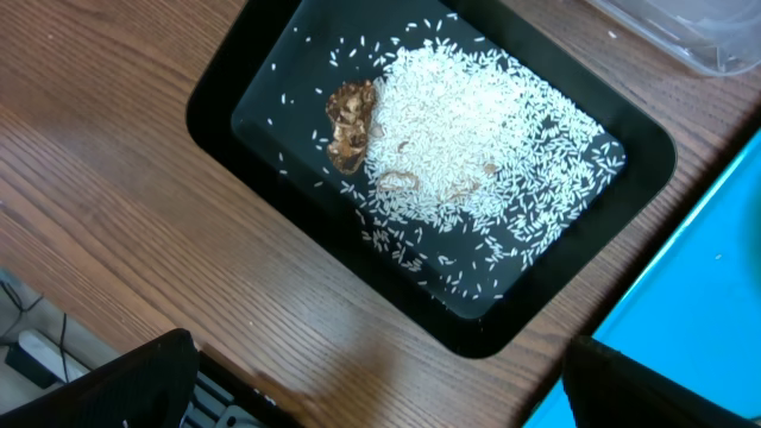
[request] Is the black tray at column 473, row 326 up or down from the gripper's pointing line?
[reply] For pointing at the black tray at column 473, row 326, the required vertical shift in the gripper frame is down.
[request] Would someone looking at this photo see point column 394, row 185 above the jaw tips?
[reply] Yes.
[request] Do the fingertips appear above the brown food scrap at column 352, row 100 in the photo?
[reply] No.
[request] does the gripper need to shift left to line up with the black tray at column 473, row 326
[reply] No
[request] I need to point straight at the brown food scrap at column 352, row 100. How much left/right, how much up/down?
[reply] Aligning the claw with the brown food scrap at column 352, row 100 in the gripper's frame takes 1.9 centimeters to the left and 2.8 centimeters up.
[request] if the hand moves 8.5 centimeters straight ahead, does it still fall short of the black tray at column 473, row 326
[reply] Yes
